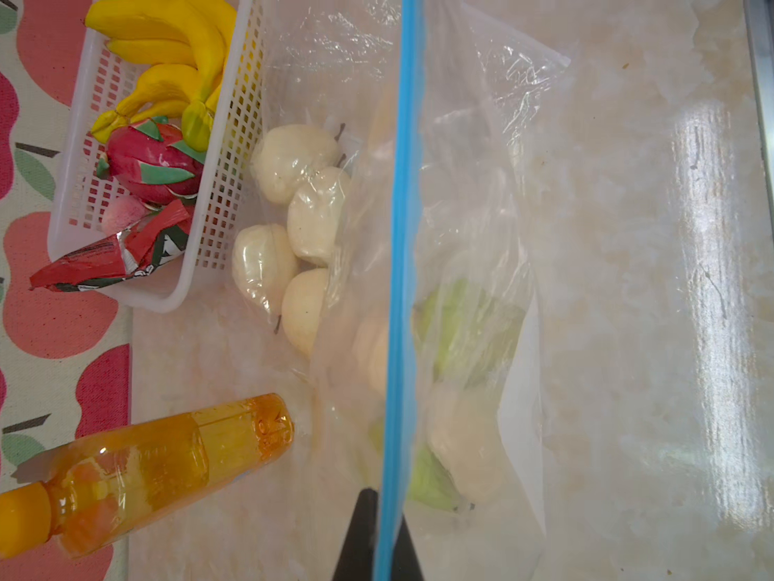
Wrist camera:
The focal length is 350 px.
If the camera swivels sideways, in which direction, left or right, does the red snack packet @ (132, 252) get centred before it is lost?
left
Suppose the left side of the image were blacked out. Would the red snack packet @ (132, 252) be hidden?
yes
